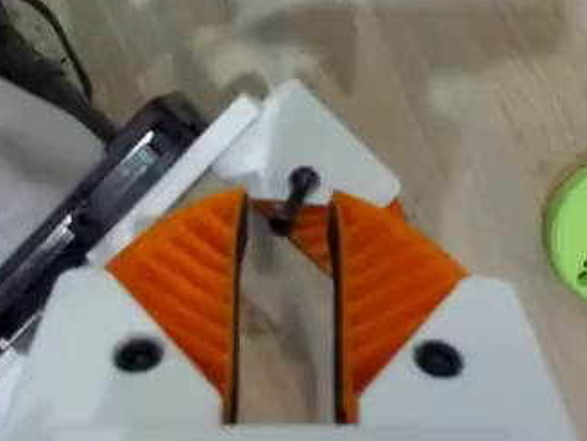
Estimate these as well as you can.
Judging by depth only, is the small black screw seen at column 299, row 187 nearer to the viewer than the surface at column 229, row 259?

No

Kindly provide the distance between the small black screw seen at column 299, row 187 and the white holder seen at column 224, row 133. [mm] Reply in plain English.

Taking depth into account, the small black screw seen at column 299, row 187 and the white holder seen at column 224, row 133 are 31 mm apart.

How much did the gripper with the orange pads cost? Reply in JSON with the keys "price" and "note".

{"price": null, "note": "The photo doesn't show what the gripper cost."}

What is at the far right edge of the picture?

It is a bright green rounded object, only partly in view.

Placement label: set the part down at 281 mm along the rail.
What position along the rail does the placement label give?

281 mm

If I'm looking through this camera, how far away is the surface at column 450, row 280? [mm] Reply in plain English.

In this image, the depth of the surface at column 450, row 280 is roughly 139 mm.

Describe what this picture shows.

A blurry view past a gripper's white and orange ribbed fingers shows a similar white and orange part, some dark equipment and a green object on a pale wood-look surface.

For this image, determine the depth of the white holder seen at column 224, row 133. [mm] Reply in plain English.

The white holder seen at column 224, row 133 lies at roughly 199 mm from the camera.

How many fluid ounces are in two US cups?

16 fluid ounces

